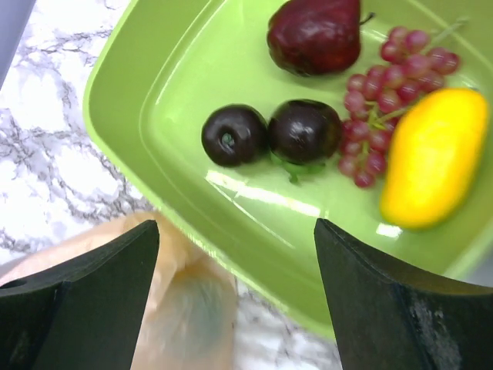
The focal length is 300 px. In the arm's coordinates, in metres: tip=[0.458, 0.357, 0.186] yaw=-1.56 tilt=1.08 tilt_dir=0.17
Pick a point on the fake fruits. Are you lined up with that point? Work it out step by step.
Fake fruits: pixel (304, 132)
Where the gripper would land if lowered straight down: (289, 234)
Gap right in the picture ≈ 0.026 m
Gap up in the picture ≈ 0.082 m
Picture right, in the arm's axes = (cos(yaw), sin(yaw)) = (cos(-1.56), sin(-1.56)) = (0.011, -1.000)
Picture up, in the arm's axes = (-sin(yaw), cos(yaw)) = (1.000, 0.011)
Move = gap right × picture right + gap up × picture up = 0.026 × (0.011, -1.000) + 0.082 × (1.000, 0.011) = (0.082, -0.025) m
Target = tip + move = (0.458, 0.357) + (0.082, -0.025) = (0.540, 0.332) m
Length of the move = √(0.082² + (-0.025)²) = 0.086 m
Lined up (within 0.02 m)? 0.086 ≥ 0.02, so no
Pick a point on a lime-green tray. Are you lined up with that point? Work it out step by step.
Lime-green tray: pixel (154, 62)
Where the gripper would land if lowered straight down: (289, 234)
Gap right in the picture ≈ -0.138 m
Gap up in the picture ≈ 0.193 m
Picture right, in the arm's axes = (cos(yaw), sin(yaw)) = (cos(-1.56), sin(-1.56)) = (0.011, -1.000)
Picture up, in the arm's axes = (-sin(yaw), cos(yaw)) = (1.000, 0.011)
Move = gap right × picture right + gap up × picture up = -0.138 × (0.011, -1.000) + 0.193 × (1.000, 0.011) = (0.191, 0.140) m
Target = tip + move = (0.458, 0.357) + (0.191, 0.140) = (0.649, 0.497) m
Length of the move = √(0.191² + 0.140²) = 0.237 m
Lined up (within 0.02 m)? 0.237 ≥ 0.02, so no
